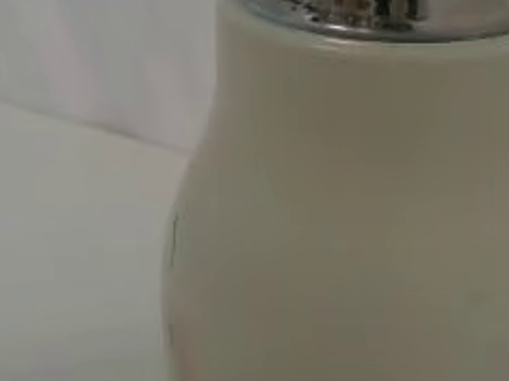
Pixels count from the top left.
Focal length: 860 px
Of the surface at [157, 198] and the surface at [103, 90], the surface at [157, 198] is lower.
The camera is 23.8 cm above the table.
